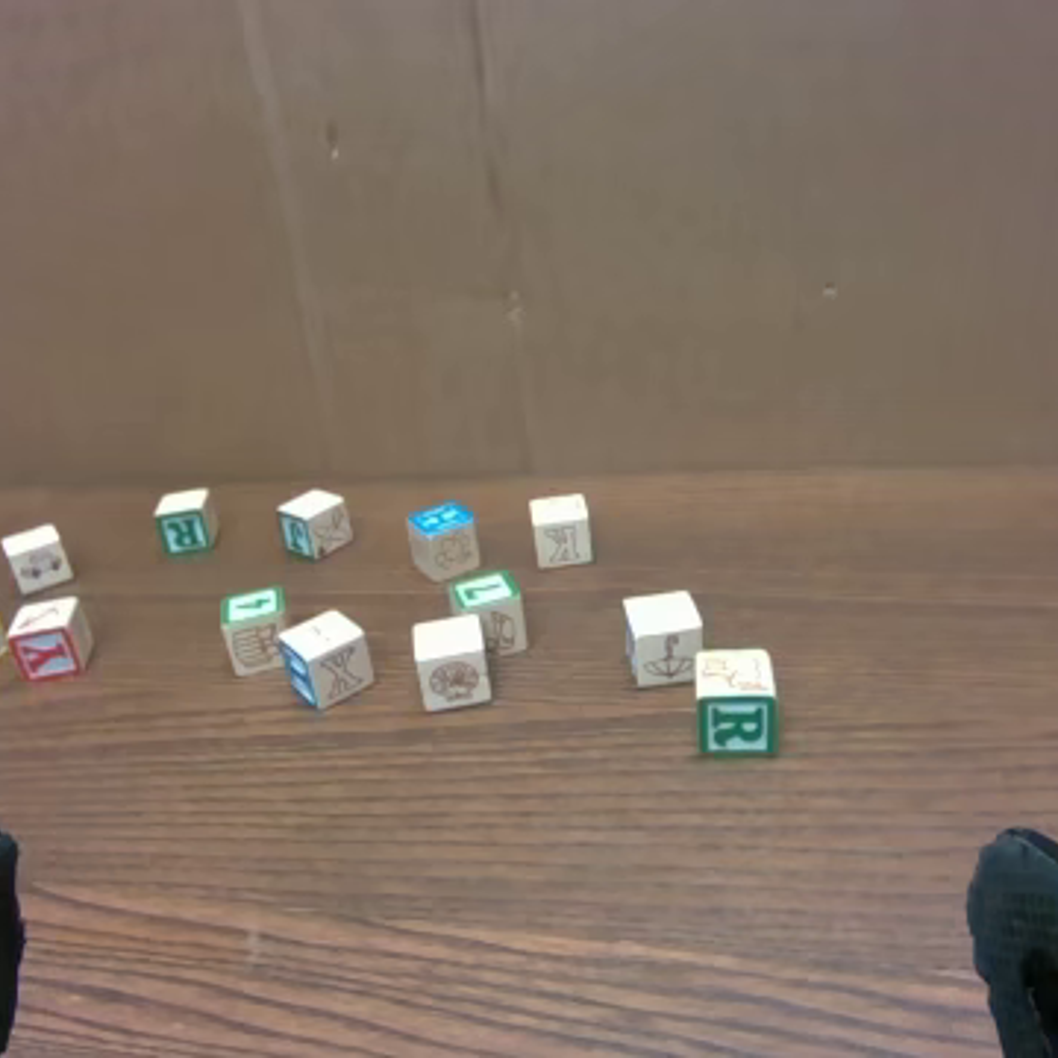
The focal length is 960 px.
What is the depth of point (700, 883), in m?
0.319
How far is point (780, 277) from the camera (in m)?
0.551
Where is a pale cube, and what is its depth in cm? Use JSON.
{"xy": [451, 642], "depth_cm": 41.4}
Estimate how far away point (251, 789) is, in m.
0.391
